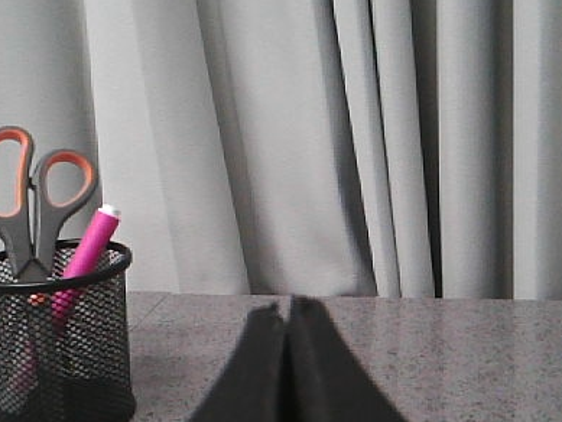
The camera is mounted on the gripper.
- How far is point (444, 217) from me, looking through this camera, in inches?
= 23.9
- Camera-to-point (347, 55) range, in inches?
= 22.8
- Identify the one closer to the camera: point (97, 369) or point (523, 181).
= point (97, 369)
